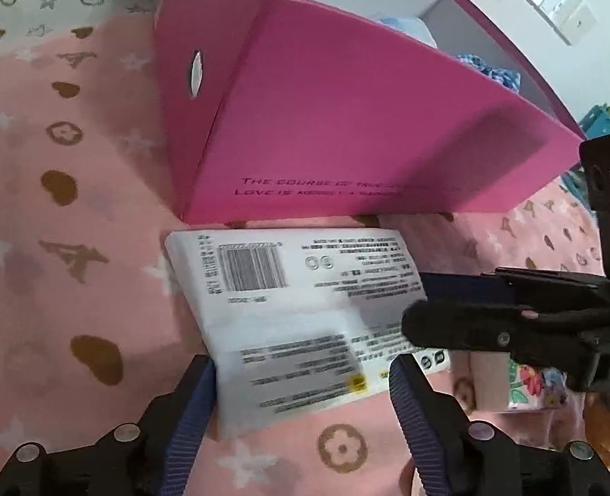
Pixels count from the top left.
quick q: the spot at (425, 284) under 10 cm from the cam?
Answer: no
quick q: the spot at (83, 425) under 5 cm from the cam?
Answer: no
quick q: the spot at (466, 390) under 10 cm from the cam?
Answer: no
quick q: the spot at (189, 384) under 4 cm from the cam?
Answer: no
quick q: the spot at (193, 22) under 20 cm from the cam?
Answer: yes
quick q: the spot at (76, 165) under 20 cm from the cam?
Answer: yes
